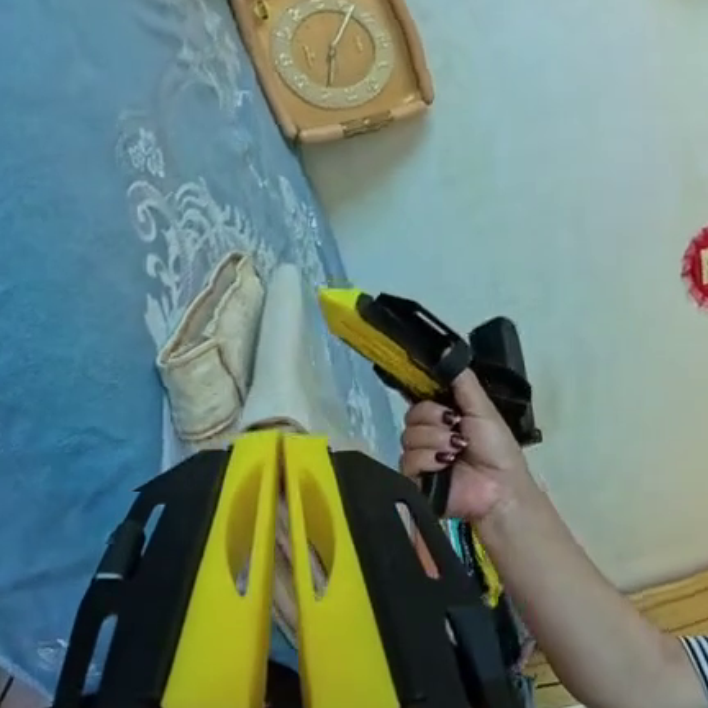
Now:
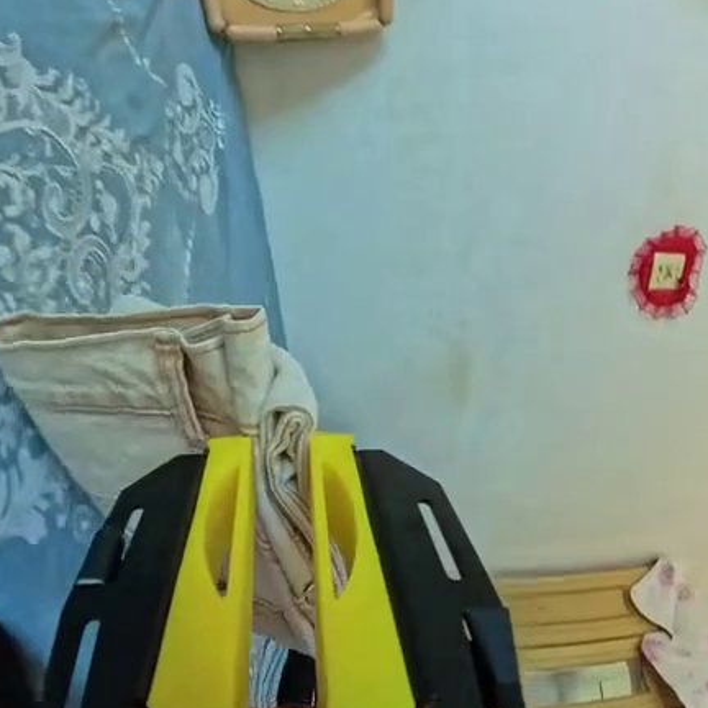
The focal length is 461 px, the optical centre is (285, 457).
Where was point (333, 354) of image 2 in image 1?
hidden
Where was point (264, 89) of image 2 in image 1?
[337, 183]
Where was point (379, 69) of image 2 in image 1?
[430, 145]
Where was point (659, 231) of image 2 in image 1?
[700, 229]
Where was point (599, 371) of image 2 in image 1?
[675, 373]
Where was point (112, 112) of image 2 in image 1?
[263, 234]
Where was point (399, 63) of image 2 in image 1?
[446, 137]
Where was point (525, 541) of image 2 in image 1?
[644, 553]
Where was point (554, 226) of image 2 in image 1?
[609, 252]
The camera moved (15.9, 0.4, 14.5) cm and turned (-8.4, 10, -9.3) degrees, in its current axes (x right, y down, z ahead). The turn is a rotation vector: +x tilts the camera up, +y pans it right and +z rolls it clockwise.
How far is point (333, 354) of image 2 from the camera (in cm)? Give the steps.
Same point in image 1: hidden, so can't triangulate
Depth ~ 173.7 cm
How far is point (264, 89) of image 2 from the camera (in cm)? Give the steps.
Same point in image 1: (337, 183)
Lens distortion: too large to triangulate
Depth ~ 111.1 cm
